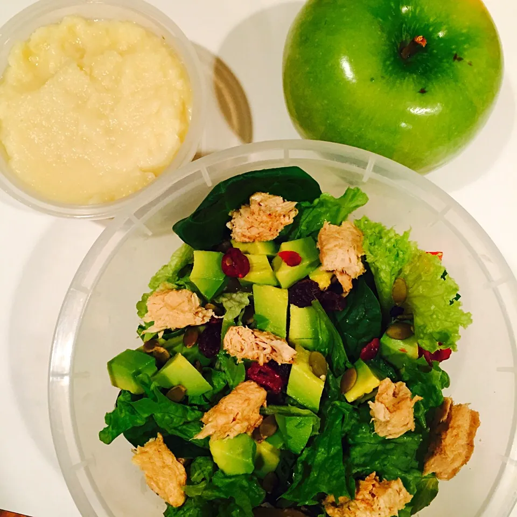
What would a ruler say the avocado chunk located at (x=305, y=382) is, lengthwise? (in centimetres) Round it. Digits only.
Answer:
3
How long do you think the cooked chicken chunk located at (x=451, y=439) is? (in centimetres) Round it. Digits only.
Answer:
3
I want to know how far the avocado chunk located at (x=305, y=382) is from the camera. (in centimetres) Round it. Digits only.
Answer:
30
